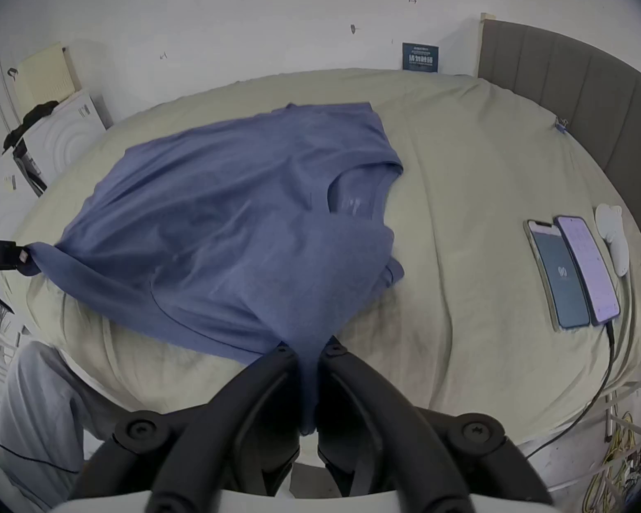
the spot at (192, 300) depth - 0.176 m
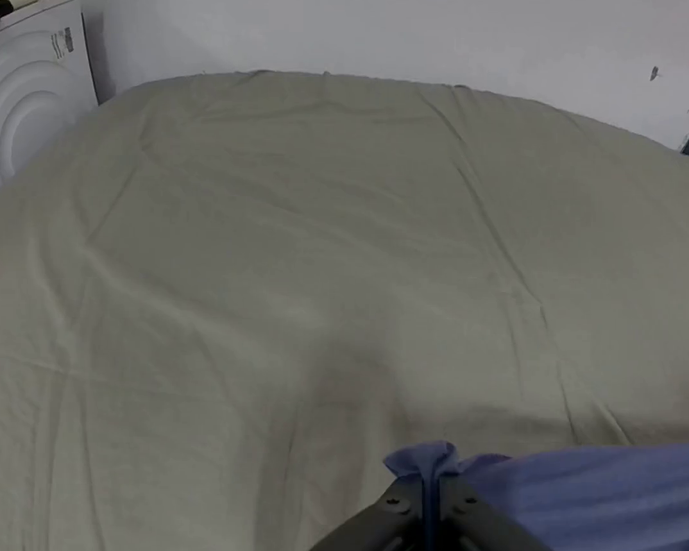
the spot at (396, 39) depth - 0.798 m
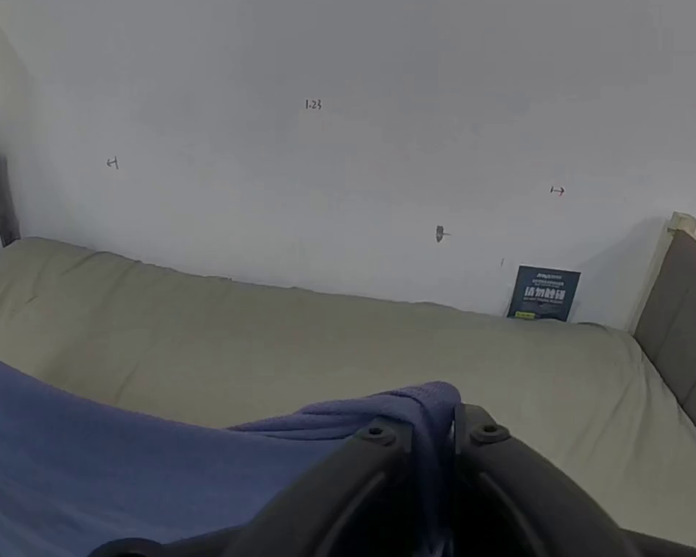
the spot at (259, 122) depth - 0.954 m
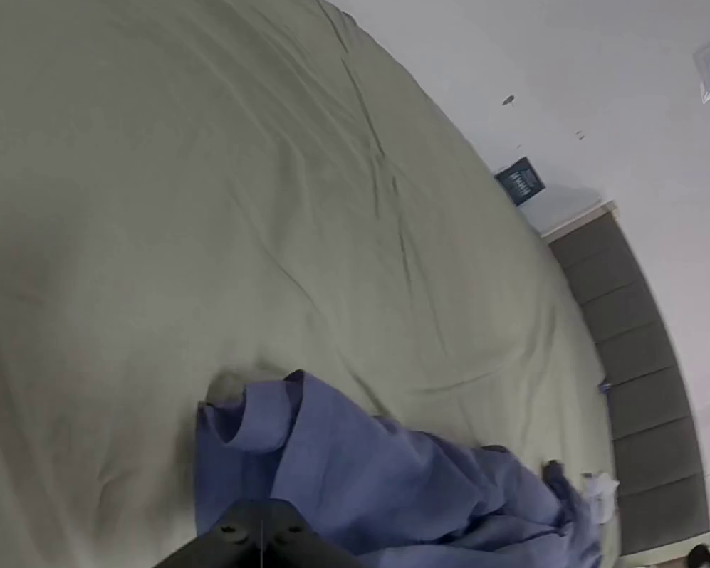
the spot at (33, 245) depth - 0.120 m
